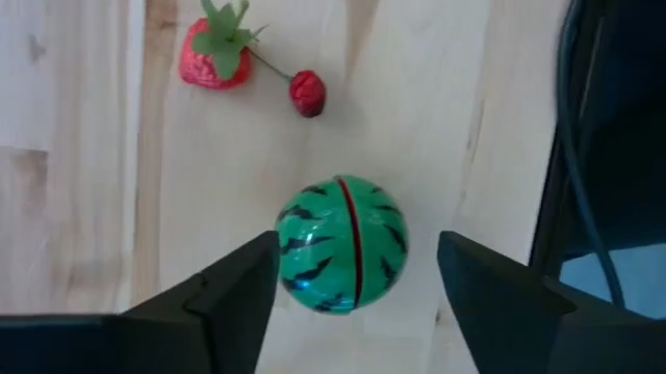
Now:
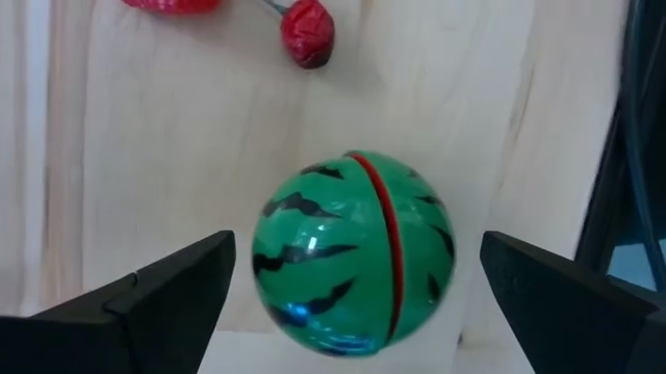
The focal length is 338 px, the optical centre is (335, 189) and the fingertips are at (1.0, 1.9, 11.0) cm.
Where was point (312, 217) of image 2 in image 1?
[308, 220]
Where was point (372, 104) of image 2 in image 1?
[356, 137]
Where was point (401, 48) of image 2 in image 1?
[376, 96]
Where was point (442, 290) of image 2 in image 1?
[396, 270]
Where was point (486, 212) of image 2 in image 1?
[451, 215]
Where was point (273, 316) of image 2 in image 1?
[286, 283]
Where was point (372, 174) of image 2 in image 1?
[345, 191]
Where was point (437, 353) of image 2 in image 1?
[419, 327]
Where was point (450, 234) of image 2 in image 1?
[400, 230]
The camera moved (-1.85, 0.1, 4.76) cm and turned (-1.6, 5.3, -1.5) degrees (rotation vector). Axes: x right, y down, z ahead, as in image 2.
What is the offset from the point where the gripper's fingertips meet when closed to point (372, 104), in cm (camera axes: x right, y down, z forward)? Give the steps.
In image 1: (356, 137)
Lens distortion: small
Without the rotation = (356, 137) rotated by (1.6, -5.3, 1.5) degrees = (326, 128)
Shift in x = 326 - 372 = -46 px
Pixels from centre = 326 - 335 = -9 px
Depth = (focal length * move right - pixels from centre * move ahead) / shift = (338 * (-1.85) - (-9) * 4.76) / (-46) = (-625.3 - (-42.84)) / (-46) = -582.46 / (-46) = 12.7 cm
Right of the camera = (x - centre x) * depth / focal length = (372 - 335) * 12.7 / 338 = 1.4 cm
Down from the camera = (y - centre y) * depth / focal length = (104 - 189) * 12.7 / 338 = -3.2 cm
From the fingertips = (right, down, depth) - fingertips = (1.4, -3.2, 12.7) - (1.0, 1.9, 11.0) = (0.4, -5.1, 1.7) cm
Is that point where the fingertips would close? no
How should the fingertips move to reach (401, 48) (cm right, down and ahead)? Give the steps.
In image 1: (376, 96)
Lens distortion: small
Without the rotation = (376, 96) rotated by (1.6, -5.3, 1.5) degrees = (347, 87)
Shift in x = 347 - 401 = -54 px
Pixels from centre = 347 - 335 = 12 px
Depth = (focal length * move right - pixels from centre * move ahead) / shift = (338 * (-1.85) - 12 * 4.76) / (-54) = (-625.3 - 57.12) / (-54) = -682.42 / (-54) = 12.6 cm
Right of the camera = (x - centre x) * depth / focal length = (401 - 335) * 12.6 / 338 = 2.5 cm
Down from the camera = (y - centre y) * depth / focal length = (48 - 189) * 12.6 / 338 = -5.3 cm
From the fingertips = (right, down, depth) - fingertips = (2.5, -5.3, 12.6) - (1.0, 1.9, 11.0) = (1.5, -7.2, 1.6) cm
Is that point where the fingertips would close? no
